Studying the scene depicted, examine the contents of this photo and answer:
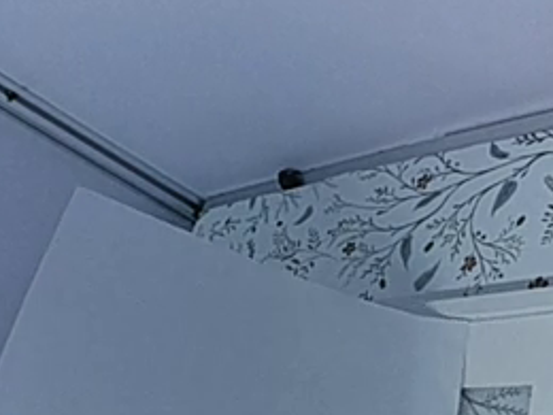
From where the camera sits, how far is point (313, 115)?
2.322 ft

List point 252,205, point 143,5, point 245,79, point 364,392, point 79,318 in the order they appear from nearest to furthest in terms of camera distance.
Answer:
point 79,318 → point 364,392 → point 143,5 → point 245,79 → point 252,205

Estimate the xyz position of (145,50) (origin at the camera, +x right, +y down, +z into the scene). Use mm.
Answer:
(-128, -152, 687)

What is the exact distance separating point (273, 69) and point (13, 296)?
0.41 m

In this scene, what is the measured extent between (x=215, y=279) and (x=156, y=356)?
0.211 ft

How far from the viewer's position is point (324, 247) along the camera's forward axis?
0.69 m

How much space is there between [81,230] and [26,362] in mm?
86

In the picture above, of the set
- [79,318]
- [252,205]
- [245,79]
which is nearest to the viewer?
[79,318]

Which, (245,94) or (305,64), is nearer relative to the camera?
(305,64)

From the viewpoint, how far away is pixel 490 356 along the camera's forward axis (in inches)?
18.95

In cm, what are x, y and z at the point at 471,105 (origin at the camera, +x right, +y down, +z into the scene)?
(16.6, -9.0, 60.7)

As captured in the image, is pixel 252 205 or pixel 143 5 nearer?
pixel 143 5

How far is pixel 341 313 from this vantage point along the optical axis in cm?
48.0

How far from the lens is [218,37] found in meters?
0.64

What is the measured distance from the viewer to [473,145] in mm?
604

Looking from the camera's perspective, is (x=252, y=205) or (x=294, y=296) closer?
(x=294, y=296)

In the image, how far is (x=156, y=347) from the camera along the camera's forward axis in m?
0.41

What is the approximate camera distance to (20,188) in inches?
32.73

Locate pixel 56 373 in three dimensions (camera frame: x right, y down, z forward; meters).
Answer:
(-0.124, 0.089, 0.384)

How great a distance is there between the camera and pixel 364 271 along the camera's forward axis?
0.63 meters

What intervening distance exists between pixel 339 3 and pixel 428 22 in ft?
0.23

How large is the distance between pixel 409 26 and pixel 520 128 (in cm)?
12.6

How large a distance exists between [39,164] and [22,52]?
154mm
